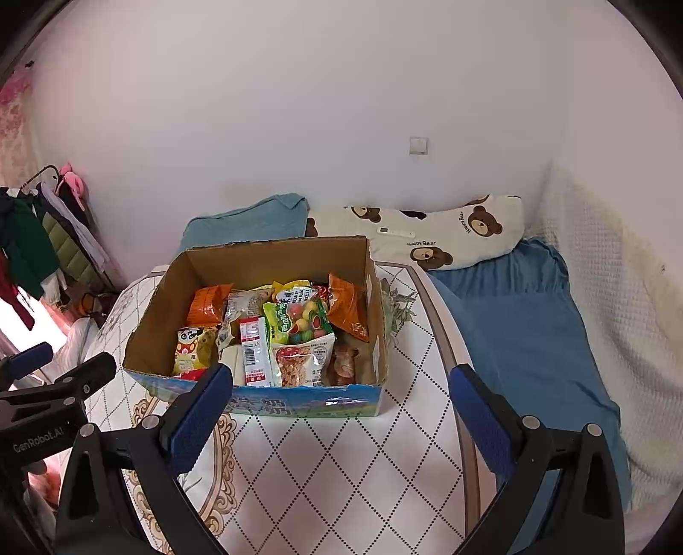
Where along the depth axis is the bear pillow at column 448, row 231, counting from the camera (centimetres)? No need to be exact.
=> The bear pillow at column 448, row 231 sits 104 cm from the camera.
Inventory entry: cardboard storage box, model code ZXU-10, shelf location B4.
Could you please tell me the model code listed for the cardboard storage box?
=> The model code listed is ZXU-10.
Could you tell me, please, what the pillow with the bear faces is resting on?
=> On the blue bedding
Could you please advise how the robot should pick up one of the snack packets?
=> Grip it gently by an edge so that the packet doesn't burst and its contents aren't crushed.
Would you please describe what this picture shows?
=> A robot's two black grippers reach toward an open cardboard box of packaged snacks on a patterned tablecloth, with a bed and hanging clothes behind it.
